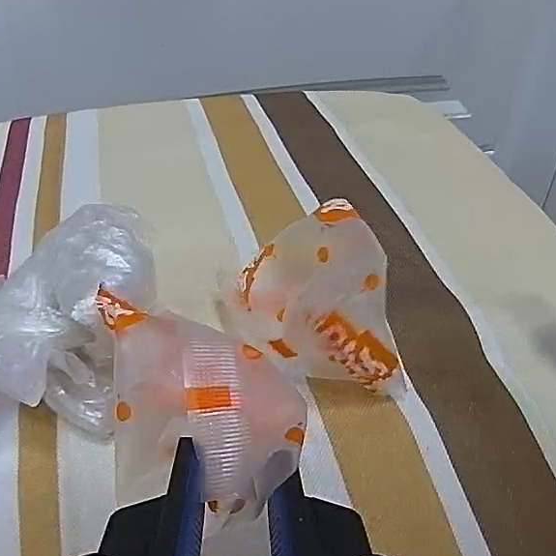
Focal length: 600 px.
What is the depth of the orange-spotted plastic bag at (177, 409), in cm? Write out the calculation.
Real size ≈ 4.4 cm
Opposite edges: (113, 379), (296, 464)
Size in pixels = √((296 - 113)² + (464 - 379)²) = 202 px
Distance from the camera = focal length · real size / size in pixels = 600 · 4.4 / 202 = 13.1 cm
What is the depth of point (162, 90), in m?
0.453
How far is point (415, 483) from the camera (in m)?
0.154
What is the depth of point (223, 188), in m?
0.257
